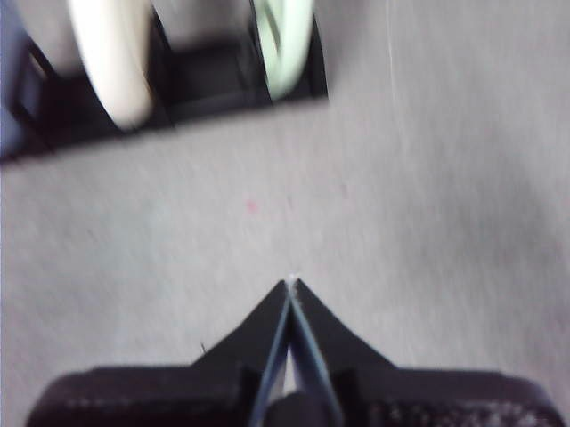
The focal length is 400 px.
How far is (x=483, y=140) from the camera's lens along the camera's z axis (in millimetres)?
376

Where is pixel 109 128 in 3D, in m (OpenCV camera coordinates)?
(-0.191, -0.088, 0.423)

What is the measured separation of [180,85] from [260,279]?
250 millimetres

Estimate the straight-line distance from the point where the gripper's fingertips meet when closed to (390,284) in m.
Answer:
0.219

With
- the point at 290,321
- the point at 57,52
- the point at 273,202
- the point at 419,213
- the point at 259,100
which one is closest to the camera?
the point at 290,321

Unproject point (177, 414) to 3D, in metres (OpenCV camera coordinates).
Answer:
(-0.015, 0.027, 0.053)

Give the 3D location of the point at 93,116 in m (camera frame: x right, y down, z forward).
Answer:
(-0.223, -0.108, 0.455)

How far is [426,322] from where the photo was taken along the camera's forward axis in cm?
31.7

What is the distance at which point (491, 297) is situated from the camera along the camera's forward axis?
0.318 m

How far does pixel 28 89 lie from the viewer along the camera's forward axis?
1.404 ft

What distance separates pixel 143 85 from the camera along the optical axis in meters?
0.372

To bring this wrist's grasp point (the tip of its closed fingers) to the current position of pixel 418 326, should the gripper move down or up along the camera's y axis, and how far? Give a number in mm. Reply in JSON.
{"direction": "down", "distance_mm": 64}

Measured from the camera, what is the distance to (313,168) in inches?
15.43

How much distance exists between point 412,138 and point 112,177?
0.308 metres

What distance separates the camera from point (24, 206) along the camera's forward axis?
422 mm

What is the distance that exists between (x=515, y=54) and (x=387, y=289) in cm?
28.1

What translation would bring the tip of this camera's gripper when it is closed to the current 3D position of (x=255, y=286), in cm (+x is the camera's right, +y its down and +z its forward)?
(-3.2, 3.9, 21.7)

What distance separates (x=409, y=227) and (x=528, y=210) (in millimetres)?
99

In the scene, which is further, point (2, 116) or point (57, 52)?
point (57, 52)

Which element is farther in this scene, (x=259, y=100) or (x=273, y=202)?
(x=259, y=100)

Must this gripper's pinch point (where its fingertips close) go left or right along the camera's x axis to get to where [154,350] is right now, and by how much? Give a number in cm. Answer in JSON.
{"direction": "left", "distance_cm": 11.6}

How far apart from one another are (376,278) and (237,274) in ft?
0.398

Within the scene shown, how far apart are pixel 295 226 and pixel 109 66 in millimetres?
201

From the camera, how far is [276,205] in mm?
381

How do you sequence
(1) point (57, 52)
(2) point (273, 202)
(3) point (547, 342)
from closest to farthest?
(3) point (547, 342), (2) point (273, 202), (1) point (57, 52)

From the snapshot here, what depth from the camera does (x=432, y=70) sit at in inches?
16.47
